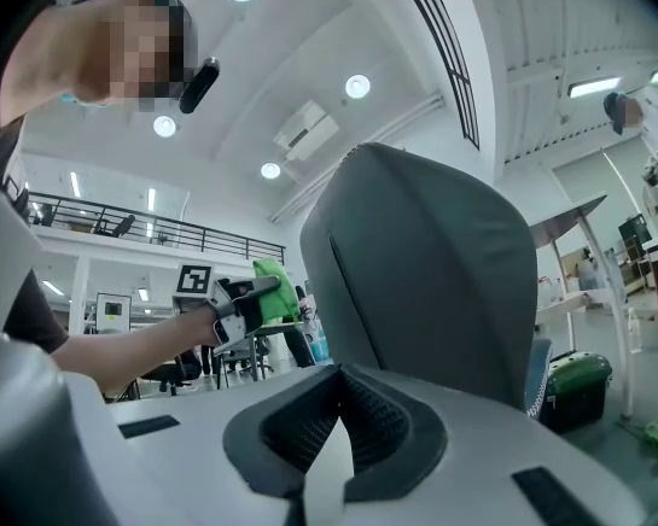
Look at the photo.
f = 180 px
[request] Under 10 metres from the camera, the spot at 199,251? Return JSON.
[reply] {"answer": true}
[request] in the picture how much farther away the spot at 269,181 is than the spot at 455,301
Use meters. Roughly is fine. Return JSON.
[reply] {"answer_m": 6.1}
[request] Tell me the distance from the viewpoint to the spot at 179,226. Use meters. Roughly is fine. Return JSON.
[reply] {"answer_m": 4.1}
[request] In this picture, how far from the camera is the spot at 204,155? Use meters. Roughly is fine. Return JSON.
[reply] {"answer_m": 4.7}
